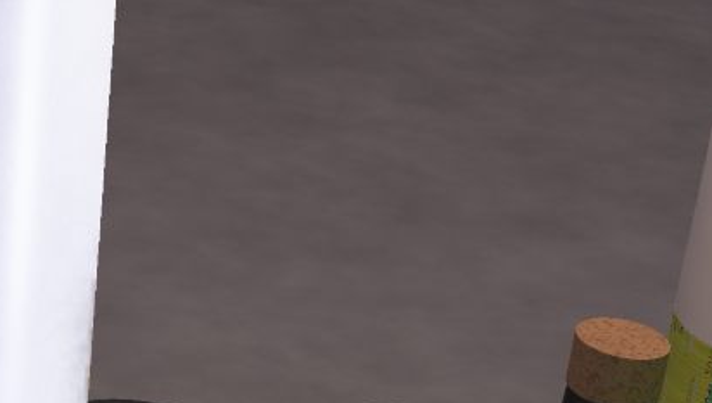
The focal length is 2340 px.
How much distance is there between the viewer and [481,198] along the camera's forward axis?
4.901 ft

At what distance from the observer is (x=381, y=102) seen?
5.383 ft

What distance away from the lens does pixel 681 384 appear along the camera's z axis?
0.946m

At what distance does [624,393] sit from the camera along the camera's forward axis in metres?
0.721

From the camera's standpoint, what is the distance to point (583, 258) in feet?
4.668
